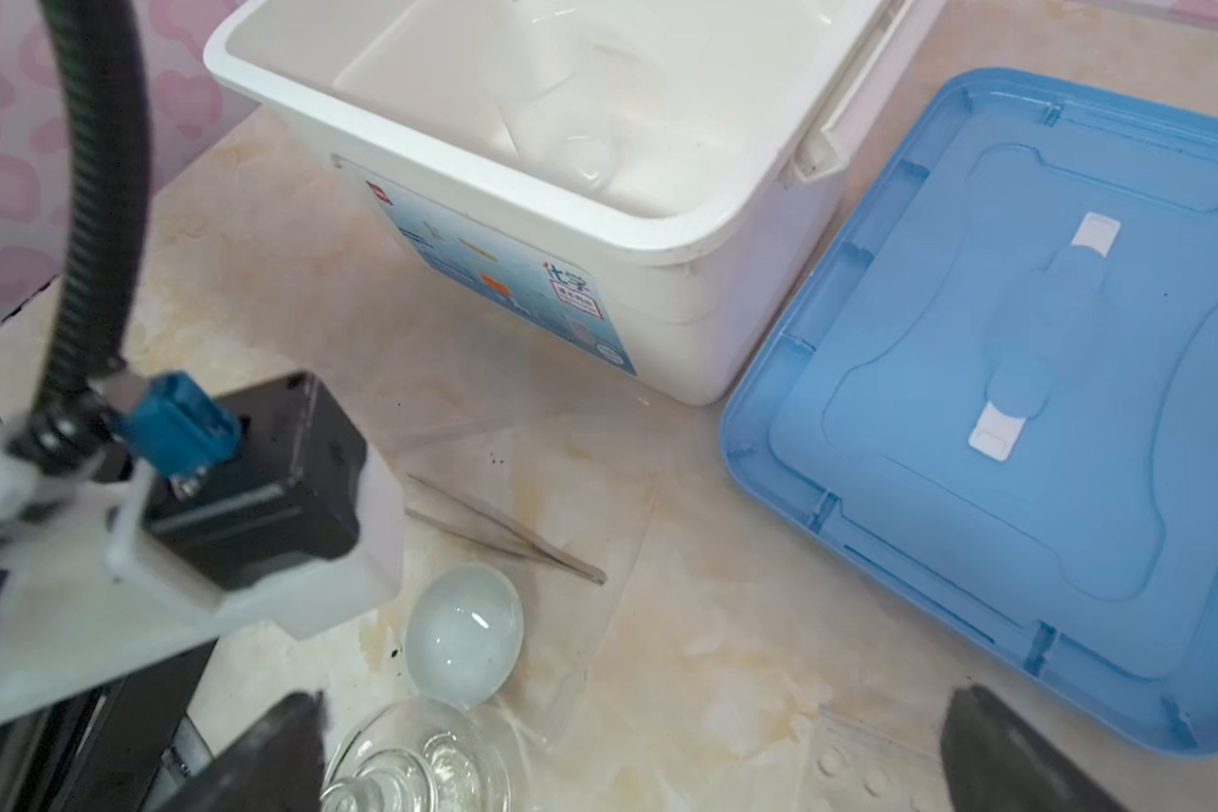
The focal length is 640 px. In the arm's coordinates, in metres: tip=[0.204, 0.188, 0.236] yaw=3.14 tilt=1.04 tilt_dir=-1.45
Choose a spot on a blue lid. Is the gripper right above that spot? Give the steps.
Blue lid: at (1049, 396)
Spot straight below the gripper: (734, 769)
Error right in the picture: about 0.177 m
Error up in the picture: about 0.152 m
Picture right, in the arm's axes = (cos(yaw), sin(yaw)) = (cos(3.14), sin(3.14)) = (-1.000, 0.002)
Picture up, in the arm's axes = (-sin(yaw), cos(yaw)) = (-0.002, -1.000)
Move = error right * picture right + error up * picture up = 0.177 * (-1.000, 0.002) + 0.152 * (-0.002, -1.000) = (-0.177, -0.152) m
Goal = tip + move = (0.204, 0.188) + (-0.177, -0.152) = (0.027, 0.036) m
Distance to move = sqrt((-0.177)^2 + (-0.152)^2) = 0.233 m
Lined up (within 0.02 m)? 0.233 >= 0.02, so no
